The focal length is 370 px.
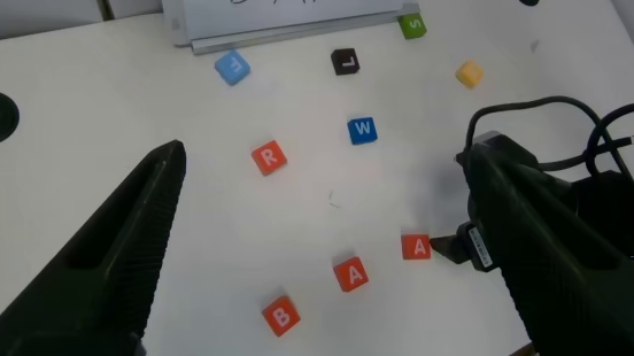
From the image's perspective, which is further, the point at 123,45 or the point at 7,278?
the point at 123,45

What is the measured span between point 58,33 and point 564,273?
1.592 feet

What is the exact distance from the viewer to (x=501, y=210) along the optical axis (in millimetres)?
97

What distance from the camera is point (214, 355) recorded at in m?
0.369

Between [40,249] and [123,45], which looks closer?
[40,249]

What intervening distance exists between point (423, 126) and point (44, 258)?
0.467 metres

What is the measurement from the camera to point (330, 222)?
44.1 centimetres

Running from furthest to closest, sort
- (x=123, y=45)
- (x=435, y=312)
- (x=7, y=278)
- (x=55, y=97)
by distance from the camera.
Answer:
(x=435, y=312), (x=123, y=45), (x=55, y=97), (x=7, y=278)

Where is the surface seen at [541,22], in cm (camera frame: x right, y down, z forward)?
(38.2, -26.6, 64.5)

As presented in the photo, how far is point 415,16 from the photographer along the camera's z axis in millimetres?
529

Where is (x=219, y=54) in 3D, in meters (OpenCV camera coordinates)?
(-0.118, -0.150, 0.438)

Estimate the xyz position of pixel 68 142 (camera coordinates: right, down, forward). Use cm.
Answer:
(-25.7, -3.6, 36.4)

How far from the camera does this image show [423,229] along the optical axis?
482 mm

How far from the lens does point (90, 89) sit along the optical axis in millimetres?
381

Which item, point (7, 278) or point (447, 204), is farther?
point (447, 204)

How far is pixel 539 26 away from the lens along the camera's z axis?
641 mm

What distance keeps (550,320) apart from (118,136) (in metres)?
0.405

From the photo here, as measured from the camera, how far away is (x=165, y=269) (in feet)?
1.218

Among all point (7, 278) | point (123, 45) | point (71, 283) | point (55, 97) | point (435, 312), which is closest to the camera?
point (71, 283)

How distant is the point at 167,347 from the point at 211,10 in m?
0.354

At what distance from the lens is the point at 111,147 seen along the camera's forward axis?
0.377 meters

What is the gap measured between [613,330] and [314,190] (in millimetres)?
381

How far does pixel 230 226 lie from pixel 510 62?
50.6cm
